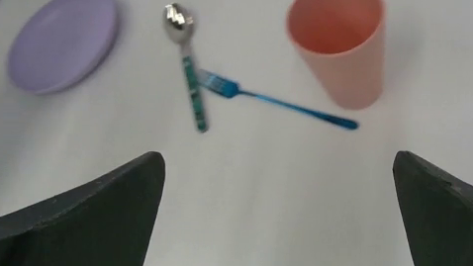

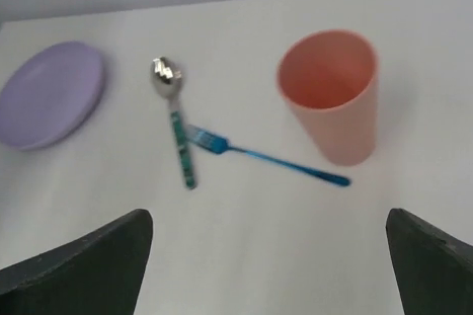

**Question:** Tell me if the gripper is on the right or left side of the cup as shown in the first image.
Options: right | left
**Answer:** left

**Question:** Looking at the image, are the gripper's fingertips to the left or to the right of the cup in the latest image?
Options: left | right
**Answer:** left

